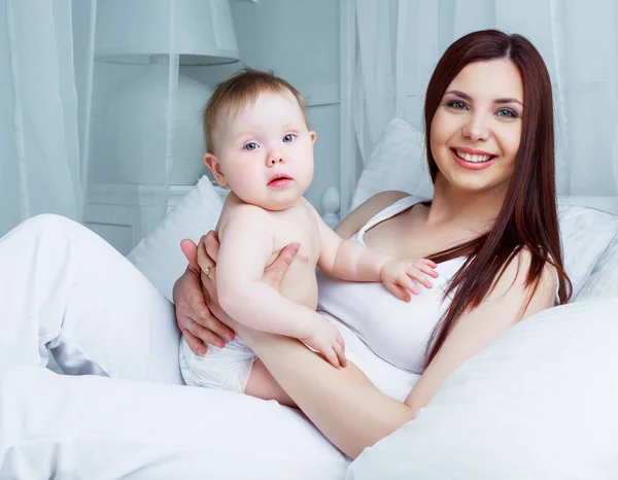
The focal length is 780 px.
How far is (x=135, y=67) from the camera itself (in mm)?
2230

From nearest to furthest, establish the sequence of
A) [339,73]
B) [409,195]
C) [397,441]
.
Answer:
1. [397,441]
2. [409,195]
3. [339,73]

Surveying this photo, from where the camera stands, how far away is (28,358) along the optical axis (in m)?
1.20

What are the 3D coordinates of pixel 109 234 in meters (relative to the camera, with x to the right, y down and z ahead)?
(-0.63, -0.02, 2.45)

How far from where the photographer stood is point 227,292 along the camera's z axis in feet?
3.91

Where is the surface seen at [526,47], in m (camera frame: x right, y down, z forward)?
(0.41, -0.37, 1.48)

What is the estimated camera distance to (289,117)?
1269 mm

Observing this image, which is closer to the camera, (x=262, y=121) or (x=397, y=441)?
(x=397, y=441)

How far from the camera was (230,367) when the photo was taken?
133 cm

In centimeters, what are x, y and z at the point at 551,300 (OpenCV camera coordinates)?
(40, 10, 128)

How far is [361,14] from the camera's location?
2.18 m

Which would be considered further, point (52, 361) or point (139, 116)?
point (139, 116)

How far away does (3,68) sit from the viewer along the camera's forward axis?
192cm

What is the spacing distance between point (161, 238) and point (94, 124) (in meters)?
0.47

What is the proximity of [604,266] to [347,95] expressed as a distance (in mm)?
1190

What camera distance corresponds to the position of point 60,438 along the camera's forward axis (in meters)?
0.96

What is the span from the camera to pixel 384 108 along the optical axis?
2156 millimetres

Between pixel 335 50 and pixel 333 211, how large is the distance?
0.55 m

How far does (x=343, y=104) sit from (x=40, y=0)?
953 millimetres

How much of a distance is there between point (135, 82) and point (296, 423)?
133 cm

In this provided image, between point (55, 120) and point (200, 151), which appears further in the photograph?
point (200, 151)

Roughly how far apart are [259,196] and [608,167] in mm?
840

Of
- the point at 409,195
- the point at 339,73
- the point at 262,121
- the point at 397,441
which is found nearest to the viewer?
the point at 397,441
